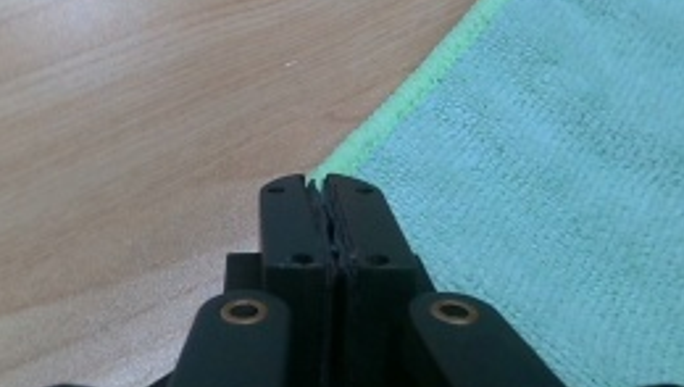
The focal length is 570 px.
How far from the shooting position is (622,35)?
0.166 m

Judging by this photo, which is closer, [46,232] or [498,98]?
[46,232]

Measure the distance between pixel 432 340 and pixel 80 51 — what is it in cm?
10.9

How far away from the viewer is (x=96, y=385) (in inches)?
3.67

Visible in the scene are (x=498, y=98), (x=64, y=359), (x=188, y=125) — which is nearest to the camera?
(x=64, y=359)

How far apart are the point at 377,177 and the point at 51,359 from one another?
7.5 centimetres

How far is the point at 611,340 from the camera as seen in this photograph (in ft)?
0.381

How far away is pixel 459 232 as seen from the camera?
12.3 centimetres

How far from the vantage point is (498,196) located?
13.0 centimetres

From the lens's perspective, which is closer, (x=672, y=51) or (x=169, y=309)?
(x=169, y=309)

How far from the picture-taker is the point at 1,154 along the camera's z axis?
0.114 metres

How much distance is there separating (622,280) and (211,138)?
9.2 centimetres

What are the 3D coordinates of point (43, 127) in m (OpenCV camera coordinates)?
(-0.065, -0.014, 0.119)

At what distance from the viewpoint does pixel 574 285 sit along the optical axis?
0.121m

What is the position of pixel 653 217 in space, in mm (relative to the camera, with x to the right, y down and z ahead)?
(69, 6, 134)

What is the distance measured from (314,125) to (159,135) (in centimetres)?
3.5

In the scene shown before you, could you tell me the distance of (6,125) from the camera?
0.387 ft

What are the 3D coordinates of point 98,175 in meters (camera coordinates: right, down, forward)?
(-0.051, -0.004, 0.115)

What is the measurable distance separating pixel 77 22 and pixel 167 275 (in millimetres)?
72

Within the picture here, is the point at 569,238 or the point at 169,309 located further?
the point at 569,238

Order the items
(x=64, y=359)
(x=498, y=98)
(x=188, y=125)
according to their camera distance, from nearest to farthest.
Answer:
(x=64, y=359), (x=188, y=125), (x=498, y=98)

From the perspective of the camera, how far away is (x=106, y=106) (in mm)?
125

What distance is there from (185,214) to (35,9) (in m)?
0.070
